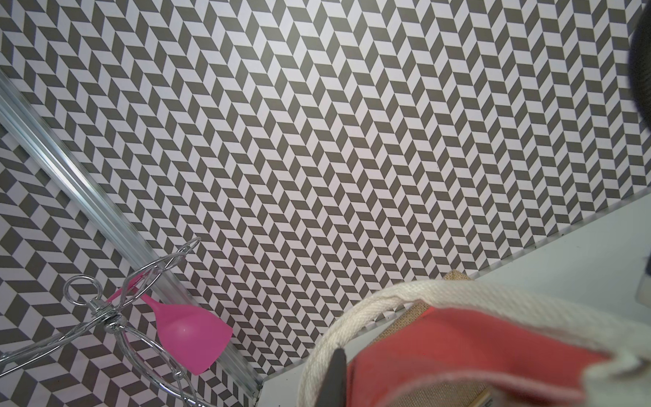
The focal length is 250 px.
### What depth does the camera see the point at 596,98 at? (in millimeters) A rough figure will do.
Approximately 410 mm

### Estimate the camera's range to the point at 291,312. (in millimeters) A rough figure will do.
Approximately 515 mm

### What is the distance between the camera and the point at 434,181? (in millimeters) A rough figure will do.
Approximately 448 mm

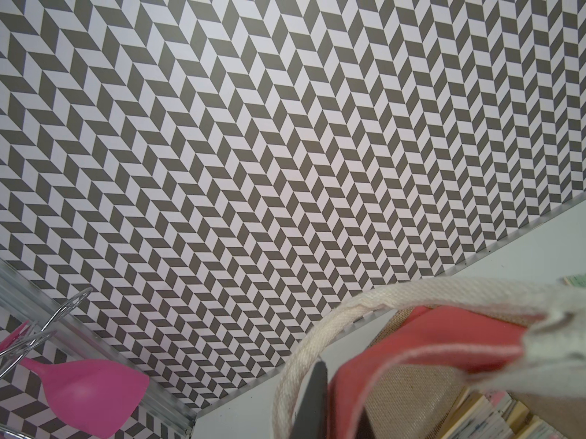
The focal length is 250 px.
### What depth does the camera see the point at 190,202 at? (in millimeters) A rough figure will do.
Approximately 396 mm

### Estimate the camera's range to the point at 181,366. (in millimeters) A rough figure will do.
Approximately 494 mm

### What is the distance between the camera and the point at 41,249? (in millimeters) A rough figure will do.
Approximately 401 mm

